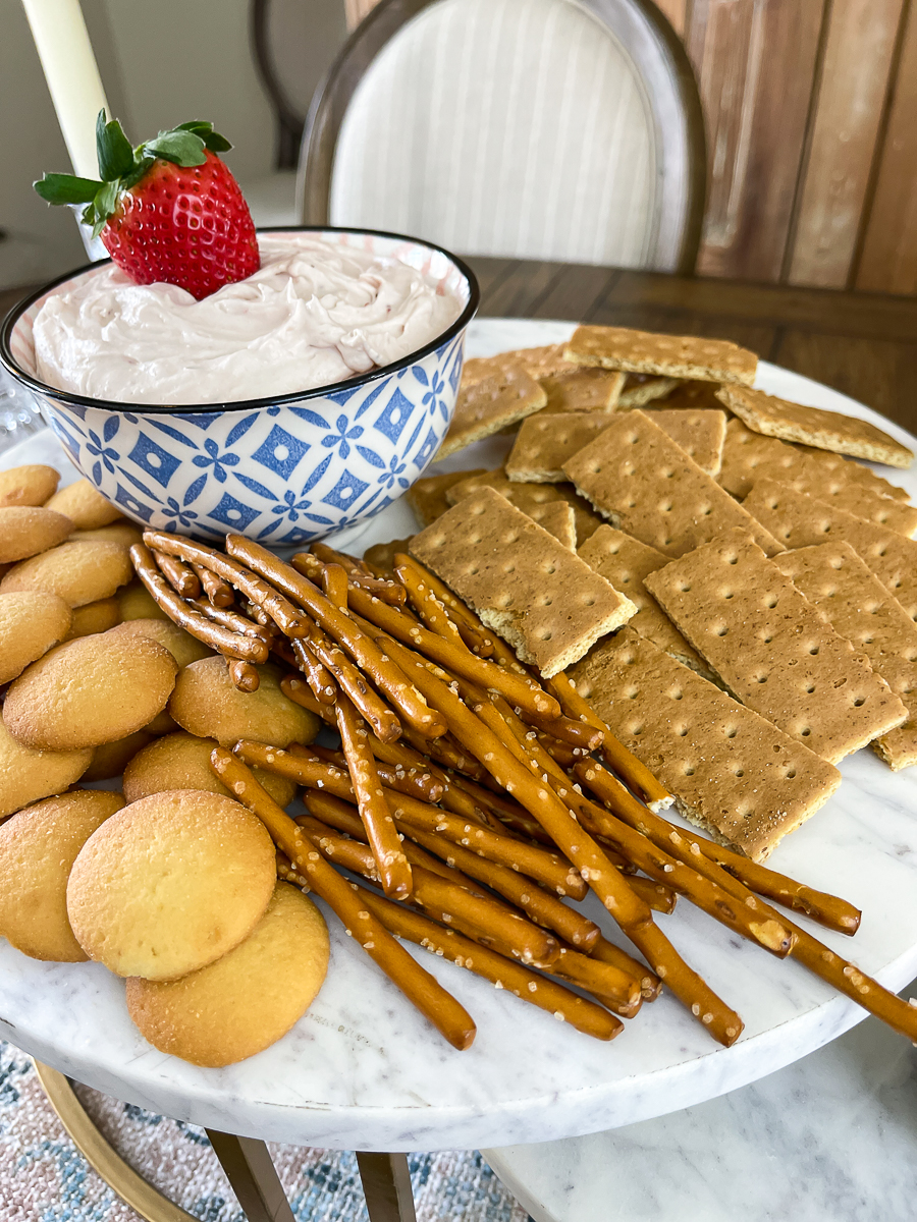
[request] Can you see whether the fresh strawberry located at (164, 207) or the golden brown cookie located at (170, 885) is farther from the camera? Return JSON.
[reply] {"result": "fresh strawberry"}
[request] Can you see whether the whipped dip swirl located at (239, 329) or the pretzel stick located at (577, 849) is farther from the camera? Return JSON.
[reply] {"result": "whipped dip swirl"}
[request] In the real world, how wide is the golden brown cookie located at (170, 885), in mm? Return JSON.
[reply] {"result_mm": 40}
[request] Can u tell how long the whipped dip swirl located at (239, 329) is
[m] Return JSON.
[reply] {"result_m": 0.103}
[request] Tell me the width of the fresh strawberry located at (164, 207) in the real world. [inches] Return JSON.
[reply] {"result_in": 1.6}
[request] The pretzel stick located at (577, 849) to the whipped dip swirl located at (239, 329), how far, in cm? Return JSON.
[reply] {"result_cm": 14.8}
